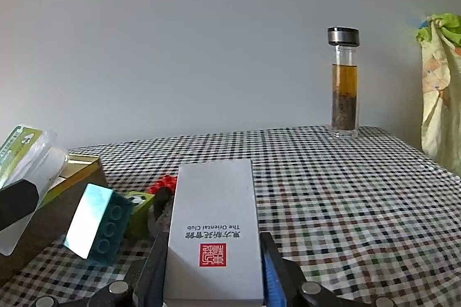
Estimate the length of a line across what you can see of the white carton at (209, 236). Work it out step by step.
Physical span ~ 4.0 cm
Opposite edges: (168, 239), (259, 234)
Span in pixels = sqrt((259 - 168)**2 + (239 - 234)**2) = 91 px
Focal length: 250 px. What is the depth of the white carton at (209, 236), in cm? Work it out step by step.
Depth = focal length * physical span / span in pixels = 250 * 4.0 / 91 = 11.0 cm
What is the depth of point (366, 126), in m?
0.507
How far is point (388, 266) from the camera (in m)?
0.161
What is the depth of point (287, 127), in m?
0.525
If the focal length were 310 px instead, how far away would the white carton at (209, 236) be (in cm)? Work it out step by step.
Depth = focal length * physical span / span in pixels = 310 * 4.0 / 91 = 13.6 cm
